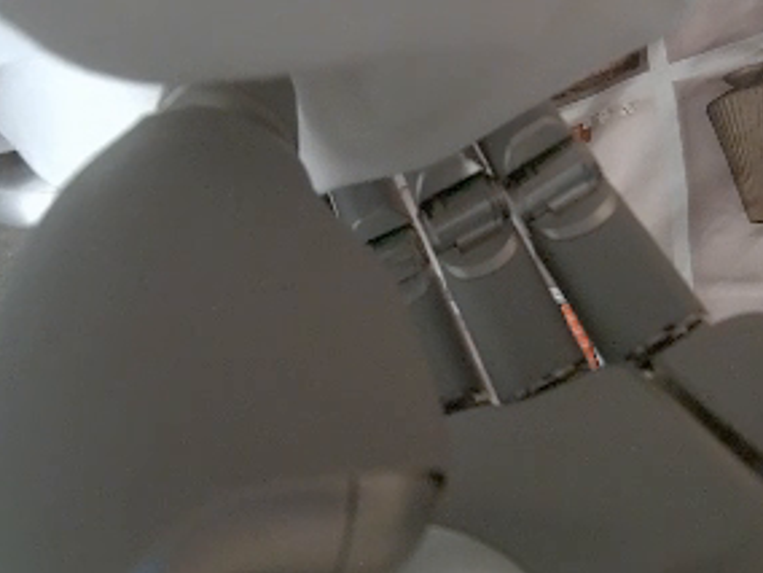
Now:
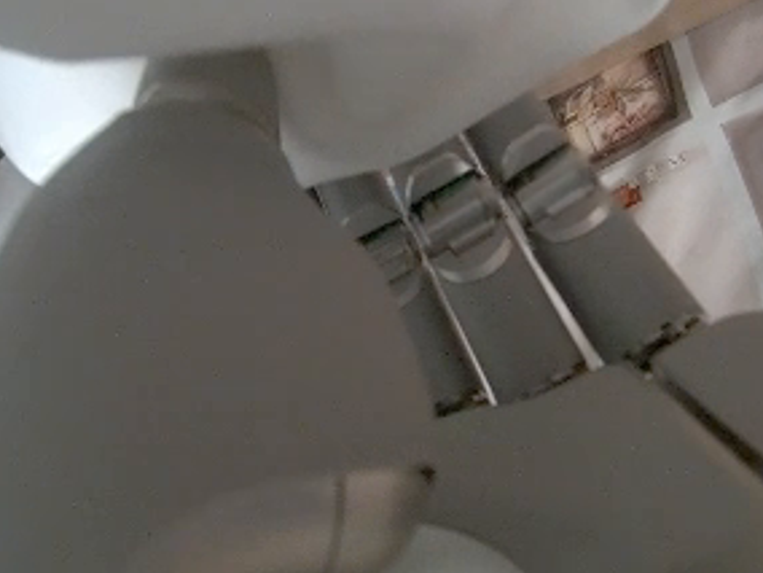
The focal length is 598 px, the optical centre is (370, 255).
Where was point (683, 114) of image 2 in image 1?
[643, 65]
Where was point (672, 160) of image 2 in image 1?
[624, 107]
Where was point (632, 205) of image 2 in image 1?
[582, 144]
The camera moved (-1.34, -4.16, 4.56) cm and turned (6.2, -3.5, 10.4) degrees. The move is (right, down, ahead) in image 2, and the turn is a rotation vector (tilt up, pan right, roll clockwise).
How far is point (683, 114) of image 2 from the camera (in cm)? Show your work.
Same point in image 1: (643, 65)
Lens distortion: small, but non-square pixels can throw off triangulation
Depth ≈ 60.4 cm
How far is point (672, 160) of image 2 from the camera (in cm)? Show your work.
Same point in image 1: (624, 107)
Lens distortion: small, but non-square pixels can throw off triangulation
Depth ≈ 62.0 cm
